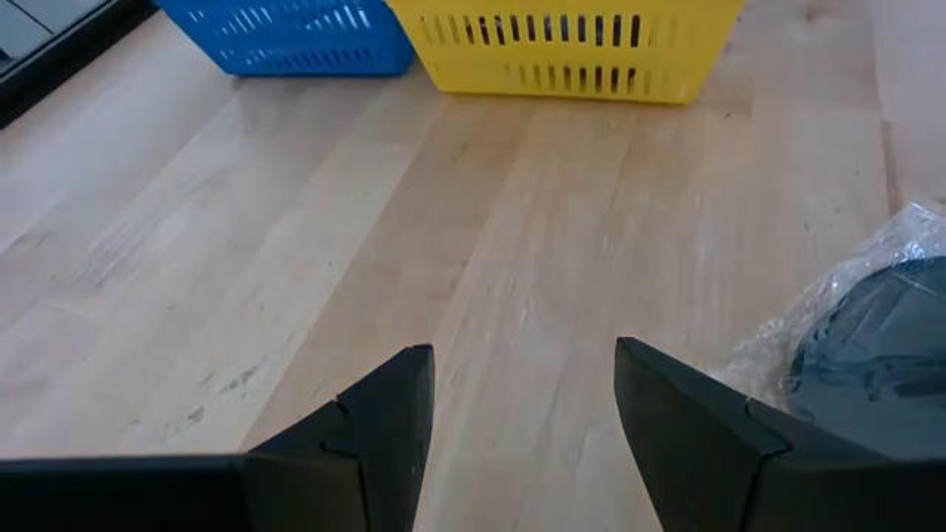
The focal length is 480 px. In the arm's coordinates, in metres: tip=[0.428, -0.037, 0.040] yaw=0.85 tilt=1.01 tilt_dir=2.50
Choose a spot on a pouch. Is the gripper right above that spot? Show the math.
Pouch: pixel (872, 348)
Going straight down, the gripper lands at: (528, 427)
Error right in the picture ≈ 0.100 m
Error up in the picture ≈ 0.015 m
Picture right, in the arm's axes = (cos(yaw), sin(yaw)) = (cos(0.85), sin(0.85)) = (0.660, 0.751)
Picture up, in the arm's axes = (-sin(yaw), cos(yaw)) = (-0.751, 0.660)
Move = error right × picture right + error up × picture up = 0.100 × (0.660, 0.751) + 0.015 × (-0.751, 0.660) = (0.055, 0.085) m
Target = tip + move = (0.428, -0.037) + (0.055, 0.085) = (0.483, 0.048) m
Length of the move = √(0.055² + 0.085²) = 0.101 m
Lined up (within 0.02 m)? 0.101 ≥ 0.02, so no
